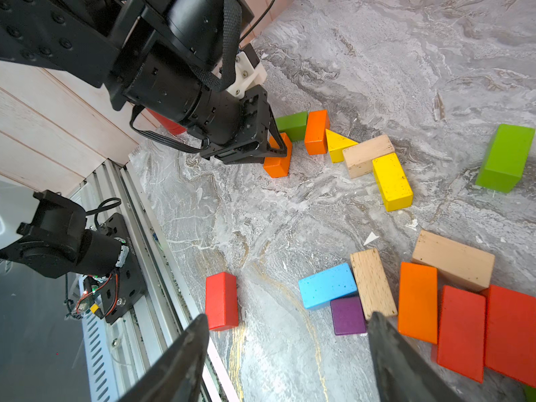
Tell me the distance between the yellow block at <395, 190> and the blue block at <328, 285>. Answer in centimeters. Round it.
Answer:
~12 cm
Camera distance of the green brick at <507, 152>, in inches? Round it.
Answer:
The green brick at <507, 152> sits about 9 in away.
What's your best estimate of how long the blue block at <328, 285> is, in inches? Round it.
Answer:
My estimate is 2 in.
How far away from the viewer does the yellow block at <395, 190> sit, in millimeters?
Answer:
256 mm from the camera.
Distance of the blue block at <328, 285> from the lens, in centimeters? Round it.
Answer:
The blue block at <328, 285> sits about 23 cm away.
